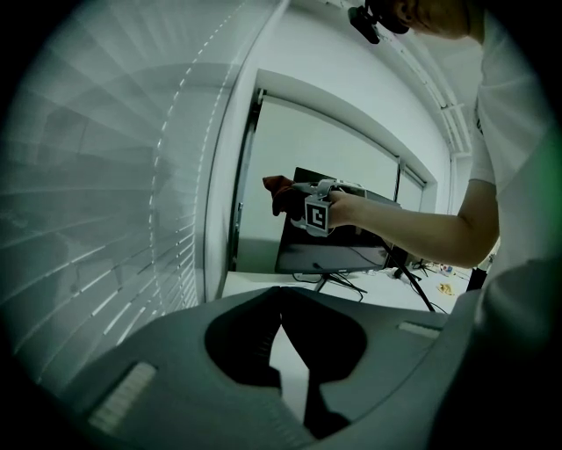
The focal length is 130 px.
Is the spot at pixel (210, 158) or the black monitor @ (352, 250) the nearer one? The spot at pixel (210, 158).
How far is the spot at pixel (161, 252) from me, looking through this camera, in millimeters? 153 millimeters.
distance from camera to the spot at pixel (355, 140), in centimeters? 79.3 centimeters.
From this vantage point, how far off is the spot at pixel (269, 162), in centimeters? 68.5 centimeters.
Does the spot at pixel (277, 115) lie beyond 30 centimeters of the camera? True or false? True.
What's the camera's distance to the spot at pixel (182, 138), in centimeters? 15.5 centimeters.
